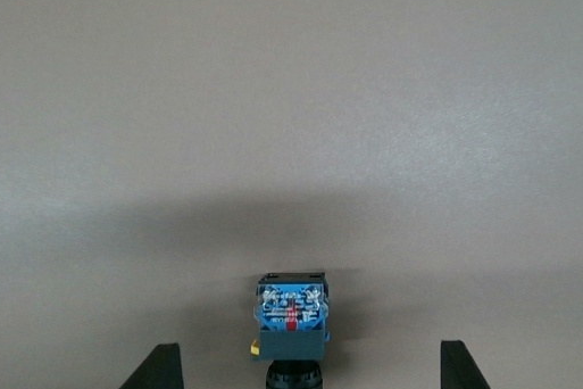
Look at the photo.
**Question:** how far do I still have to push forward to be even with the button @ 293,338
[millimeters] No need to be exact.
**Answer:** about 49 millimeters

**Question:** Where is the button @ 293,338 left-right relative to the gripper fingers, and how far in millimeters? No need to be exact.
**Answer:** left by 11 millimeters

